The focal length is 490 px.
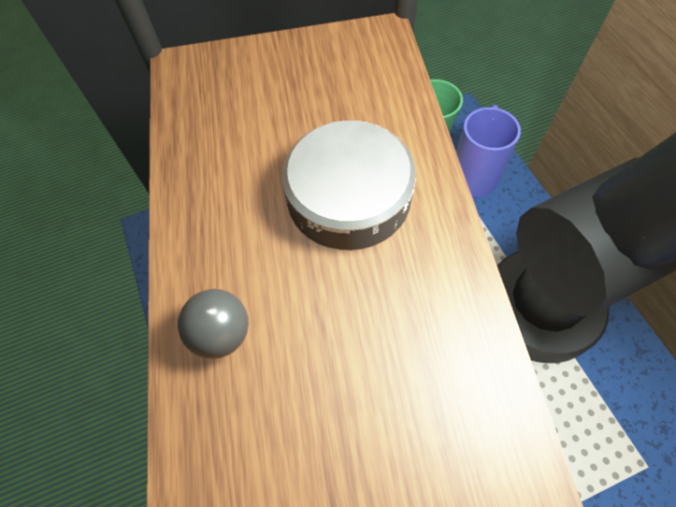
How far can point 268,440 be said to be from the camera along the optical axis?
0.875ft

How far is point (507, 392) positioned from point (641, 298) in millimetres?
860

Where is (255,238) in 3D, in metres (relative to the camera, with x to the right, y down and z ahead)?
(-0.055, -0.010, 0.325)

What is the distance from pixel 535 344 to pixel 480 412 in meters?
0.339

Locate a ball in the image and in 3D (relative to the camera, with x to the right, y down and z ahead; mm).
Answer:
(213, 324), at (-67, 38, 258)

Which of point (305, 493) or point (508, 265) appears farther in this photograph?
point (508, 265)

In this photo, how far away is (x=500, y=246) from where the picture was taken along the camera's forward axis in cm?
67.6

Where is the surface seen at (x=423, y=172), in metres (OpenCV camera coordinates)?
(0.060, -0.057, 0.346)

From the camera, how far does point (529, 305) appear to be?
0.564 meters

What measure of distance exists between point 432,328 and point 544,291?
0.245 meters

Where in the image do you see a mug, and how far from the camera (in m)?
(482,159), 0.635 m

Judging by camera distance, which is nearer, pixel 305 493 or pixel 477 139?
pixel 305 493

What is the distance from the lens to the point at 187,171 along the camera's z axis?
13.86 inches

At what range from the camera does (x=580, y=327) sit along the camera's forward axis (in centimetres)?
58.2

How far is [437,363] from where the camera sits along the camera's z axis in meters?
0.284

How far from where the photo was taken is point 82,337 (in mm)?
1283

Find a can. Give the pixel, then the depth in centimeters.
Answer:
(349,184), 30.0 centimeters

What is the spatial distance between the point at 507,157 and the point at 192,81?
42.0 centimetres

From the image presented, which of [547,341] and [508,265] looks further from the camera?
[508,265]

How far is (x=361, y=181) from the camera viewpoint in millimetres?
301
